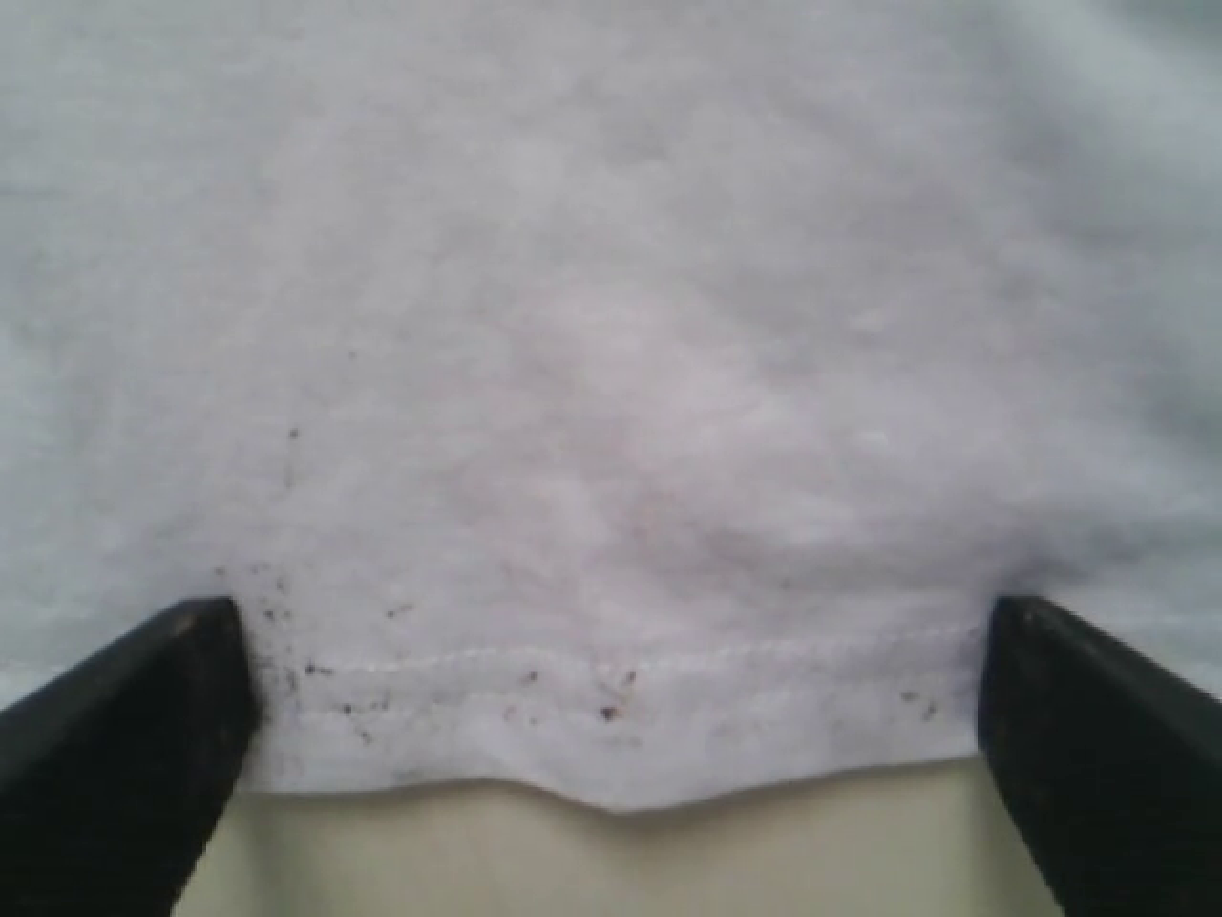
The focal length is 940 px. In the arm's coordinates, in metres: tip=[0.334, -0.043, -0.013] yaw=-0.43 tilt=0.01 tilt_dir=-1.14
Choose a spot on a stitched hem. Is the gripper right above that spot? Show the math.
Stitched hem: pixel (611, 669)
Going straight down, the gripper lands at: (620, 653)
Offset right in the image ≈ -0.001 m
Offset up in the image ≈ -0.003 m
Image right, in the arm's axes = (cos(yaw), sin(yaw)) = (cos(-0.43), sin(-0.43)) = (0.909, -0.417)
Image up, in the arm's axes = (-sin(yaw), cos(yaw)) = (0.417, 0.909)
Move = offset right × image right + offset up × image up = -0.001 × (0.909, -0.417) + (-0.003) × (0.417, 0.909) = (-0.002, -0.002) m
Goal = tip + move = (0.334, -0.043) + (-0.002, -0.002) = (0.332, -0.045) m
Length of the move = √((-0.002)² + (-0.002)²) = 0.003 m
Lined up (within 0.02 m)? 0.003 < 0.02, so yes
